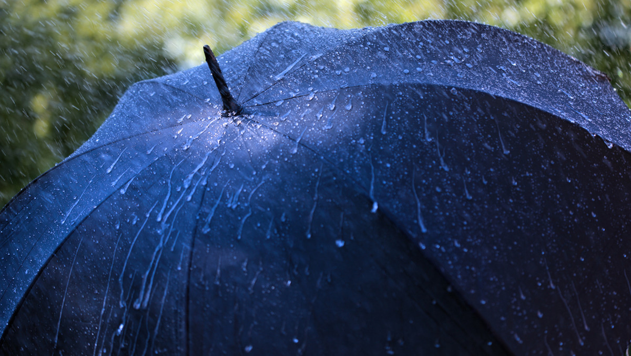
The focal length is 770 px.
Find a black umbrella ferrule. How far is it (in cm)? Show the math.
Location: (221, 83)
Edges: (204, 46), (235, 114)
Size in the image = sqrt((235 - 204)^2 + (114 - 46)^2) = 75 px
True size ≈ 7.5 cm
Distance = focal length * true size / size in the image = 770 * 7.5 / 75 = 77.0 cm
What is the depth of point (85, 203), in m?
0.810
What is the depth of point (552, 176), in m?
0.750
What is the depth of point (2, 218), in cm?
90.1
